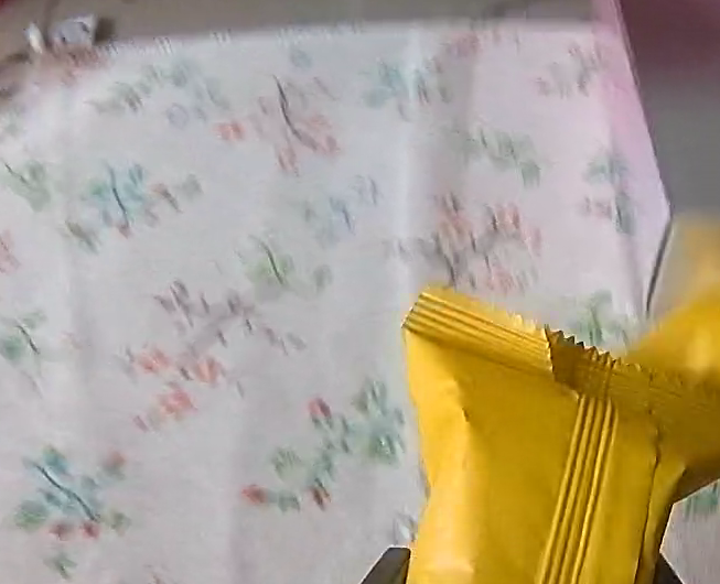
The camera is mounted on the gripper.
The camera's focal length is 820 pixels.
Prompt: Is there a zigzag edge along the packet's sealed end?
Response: Yes, the sealed end has a zigzag edge.

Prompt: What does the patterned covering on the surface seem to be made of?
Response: Fabric, or something similar

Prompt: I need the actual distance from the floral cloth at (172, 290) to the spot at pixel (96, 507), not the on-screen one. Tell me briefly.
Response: About 8.4cm.

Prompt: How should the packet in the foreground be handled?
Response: Hold it gently so that the wrapper doesn't tear and whatever is inside isn't crushed.

